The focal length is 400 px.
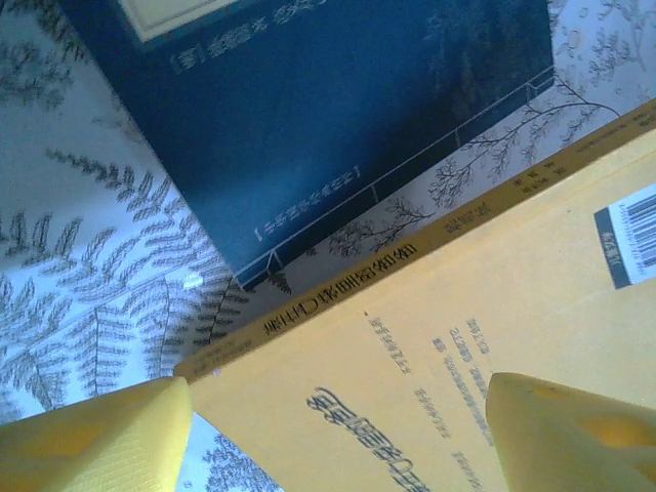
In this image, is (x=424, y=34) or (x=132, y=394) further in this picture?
(x=424, y=34)

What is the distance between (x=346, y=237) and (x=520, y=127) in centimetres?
11.6

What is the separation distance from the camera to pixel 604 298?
0.489ft

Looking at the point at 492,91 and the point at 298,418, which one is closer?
the point at 298,418

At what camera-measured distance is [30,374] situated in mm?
131

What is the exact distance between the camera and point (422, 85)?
0.528 ft

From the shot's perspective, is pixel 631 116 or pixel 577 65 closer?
pixel 631 116

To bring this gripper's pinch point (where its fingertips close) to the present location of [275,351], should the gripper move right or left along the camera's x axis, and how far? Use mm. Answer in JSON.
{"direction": "left", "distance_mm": 21}

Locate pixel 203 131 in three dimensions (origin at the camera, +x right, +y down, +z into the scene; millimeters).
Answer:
(-40, -36, 125)

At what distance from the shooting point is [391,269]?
0.431 feet

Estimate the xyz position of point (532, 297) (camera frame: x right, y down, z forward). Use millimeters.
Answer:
(73, 19, 145)

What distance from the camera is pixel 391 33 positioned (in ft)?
0.48

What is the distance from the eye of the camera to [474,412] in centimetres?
16.7

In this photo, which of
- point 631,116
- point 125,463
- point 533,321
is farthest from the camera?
point 533,321

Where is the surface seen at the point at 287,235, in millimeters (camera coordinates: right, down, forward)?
(-17, -4, 151)

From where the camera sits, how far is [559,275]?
142 mm

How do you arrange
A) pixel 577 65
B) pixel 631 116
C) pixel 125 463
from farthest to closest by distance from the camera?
pixel 577 65 → pixel 631 116 → pixel 125 463

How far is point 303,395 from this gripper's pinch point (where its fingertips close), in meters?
0.06

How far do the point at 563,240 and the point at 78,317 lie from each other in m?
0.17

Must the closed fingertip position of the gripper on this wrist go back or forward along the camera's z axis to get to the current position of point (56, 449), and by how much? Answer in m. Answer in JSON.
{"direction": "back", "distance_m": 0.026}

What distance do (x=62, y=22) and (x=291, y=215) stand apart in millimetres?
88

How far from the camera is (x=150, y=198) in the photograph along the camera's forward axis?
5.25 inches

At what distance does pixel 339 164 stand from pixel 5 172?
10.5 centimetres

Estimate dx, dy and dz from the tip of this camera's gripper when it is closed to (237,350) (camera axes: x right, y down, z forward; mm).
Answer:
(-34, 1, 42)

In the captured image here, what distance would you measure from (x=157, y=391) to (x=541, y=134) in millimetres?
226

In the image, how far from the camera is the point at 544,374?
163 mm

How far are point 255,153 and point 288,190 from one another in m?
0.02
